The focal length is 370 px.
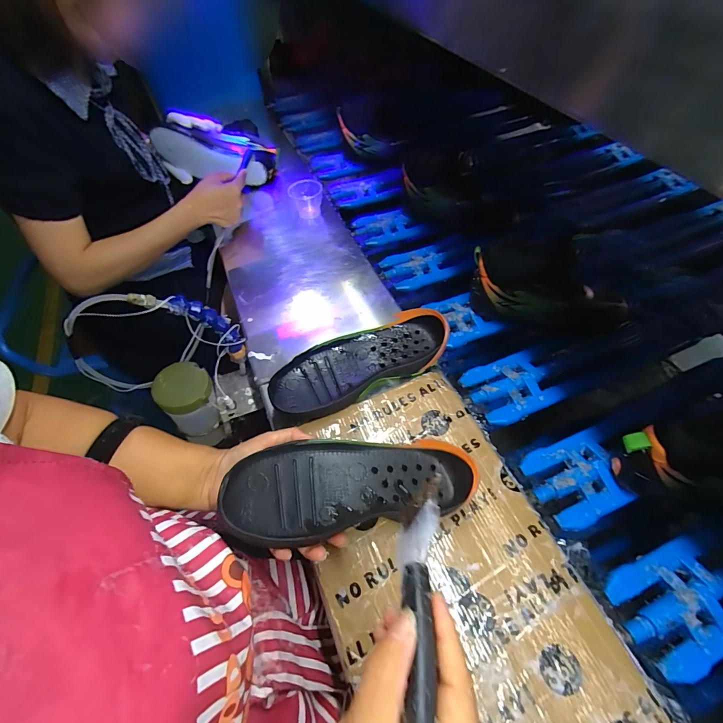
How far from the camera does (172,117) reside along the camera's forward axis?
2.278 feet

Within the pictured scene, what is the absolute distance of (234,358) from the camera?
53.9cm

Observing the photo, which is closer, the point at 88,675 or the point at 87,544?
the point at 88,675

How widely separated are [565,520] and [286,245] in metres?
0.614

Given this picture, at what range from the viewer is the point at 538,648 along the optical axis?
0.327 m

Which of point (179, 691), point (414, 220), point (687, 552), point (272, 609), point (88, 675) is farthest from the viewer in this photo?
point (414, 220)

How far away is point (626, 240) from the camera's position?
687mm

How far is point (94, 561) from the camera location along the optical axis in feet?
0.608

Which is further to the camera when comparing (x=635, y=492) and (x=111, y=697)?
(x=635, y=492)

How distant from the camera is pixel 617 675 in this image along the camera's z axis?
31.4 centimetres

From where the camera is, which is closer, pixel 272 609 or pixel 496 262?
pixel 272 609

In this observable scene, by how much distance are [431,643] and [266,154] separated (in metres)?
0.846

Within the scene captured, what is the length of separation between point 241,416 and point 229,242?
13.99 inches

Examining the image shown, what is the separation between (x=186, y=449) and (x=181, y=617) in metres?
0.188

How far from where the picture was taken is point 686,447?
0.357 m

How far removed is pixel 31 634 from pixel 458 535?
336mm

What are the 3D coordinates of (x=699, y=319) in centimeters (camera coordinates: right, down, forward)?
(53.4, -6.7, 58.5)

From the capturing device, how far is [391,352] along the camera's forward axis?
50.3 cm

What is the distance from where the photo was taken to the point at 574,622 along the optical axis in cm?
33.5

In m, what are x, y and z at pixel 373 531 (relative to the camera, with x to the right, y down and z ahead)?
(0.012, 0.178, 0.390)

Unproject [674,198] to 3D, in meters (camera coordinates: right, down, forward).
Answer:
(0.655, -0.341, 0.774)

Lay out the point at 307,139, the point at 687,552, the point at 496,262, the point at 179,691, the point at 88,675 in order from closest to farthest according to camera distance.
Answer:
the point at 88,675
the point at 179,691
the point at 687,552
the point at 496,262
the point at 307,139

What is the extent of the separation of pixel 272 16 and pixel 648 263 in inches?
37.51
